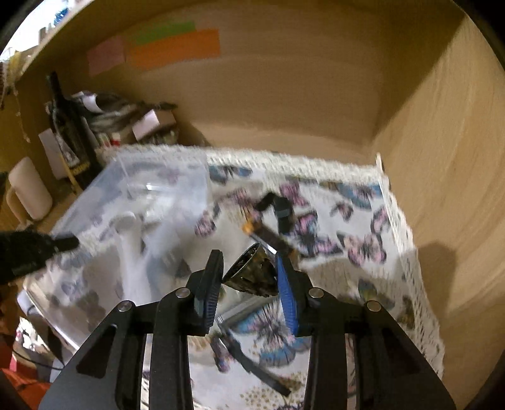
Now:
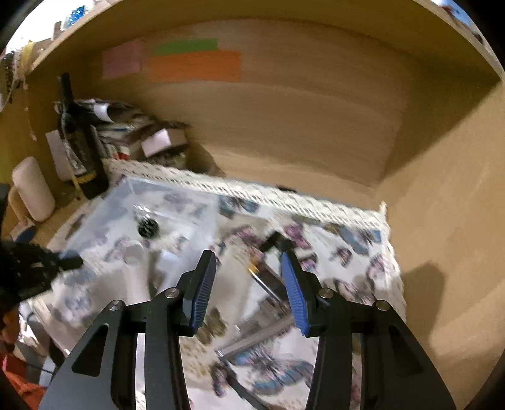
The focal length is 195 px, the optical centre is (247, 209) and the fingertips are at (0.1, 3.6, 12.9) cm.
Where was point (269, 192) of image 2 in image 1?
[260, 157]
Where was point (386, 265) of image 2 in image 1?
[390, 216]
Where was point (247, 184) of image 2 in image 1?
[238, 151]
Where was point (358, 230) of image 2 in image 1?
[356, 185]
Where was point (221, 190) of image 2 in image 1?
[212, 160]
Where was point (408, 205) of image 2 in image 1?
[403, 152]
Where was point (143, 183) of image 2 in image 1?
[135, 164]
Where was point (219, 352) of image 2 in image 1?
[218, 318]
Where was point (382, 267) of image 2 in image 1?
[387, 219]
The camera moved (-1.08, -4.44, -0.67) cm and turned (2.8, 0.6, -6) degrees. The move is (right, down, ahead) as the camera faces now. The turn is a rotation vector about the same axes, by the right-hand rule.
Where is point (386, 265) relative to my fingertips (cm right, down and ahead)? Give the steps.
Same point in image 1: (390, 216)
Lens distortion: too large to triangulate
Depth by eye ~ 24.2 cm
Right of the camera ~ 21.9 cm
Down from the camera ~ 8.9 cm
From the fingertips = (right, down, depth) - fingertips = (21.9, 8.9, 24.2) - (0.1, 3.6, 12.9) = (21.8, 5.3, 11.3) cm
Between the fingers? no
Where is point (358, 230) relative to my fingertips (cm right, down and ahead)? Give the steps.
Same point in image 1: (356, 185)
Lens distortion: too large to triangulate
Depth by eye ~ 30.7 cm
Right of the camera ~ 19.8 cm
Down from the camera ~ 3.8 cm
From the fingertips = (right, down, depth) - fingertips = (19.8, 3.8, 30.7) - (0.1, 3.6, 12.9) = (19.7, 0.2, 17.8) cm
Between the fingers? no
